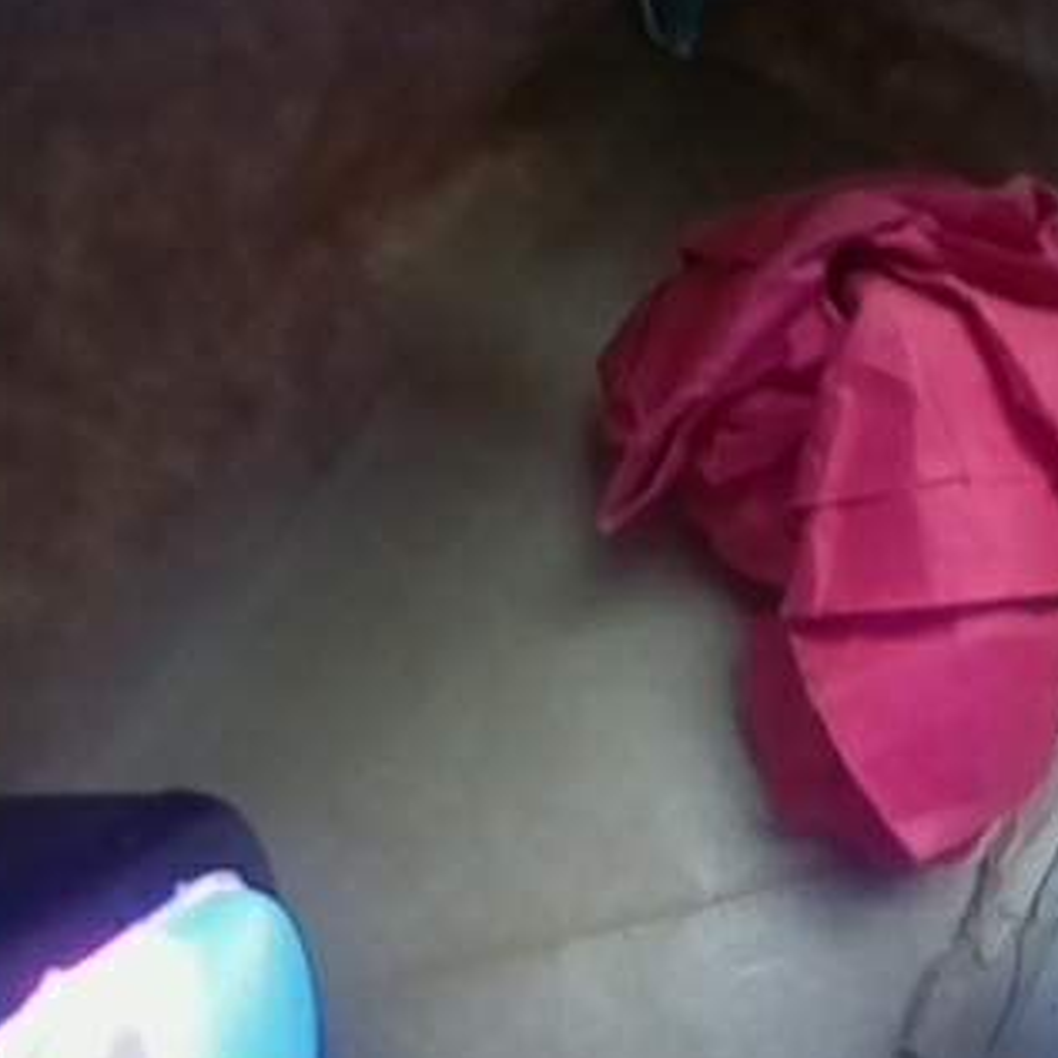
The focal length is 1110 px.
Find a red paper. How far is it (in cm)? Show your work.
Location: (878, 380)
Opposite edges: (872, 175), (872, 858)
Size in the image = 858 - 175 = 683 px
Actual size ≈ 6.0 cm
Distance = focal length × actual size / size in the image = 1110 × 6.0 / 683 = 9.8 cm
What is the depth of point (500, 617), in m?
0.127
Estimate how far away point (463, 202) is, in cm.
14.4
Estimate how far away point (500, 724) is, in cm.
12.1
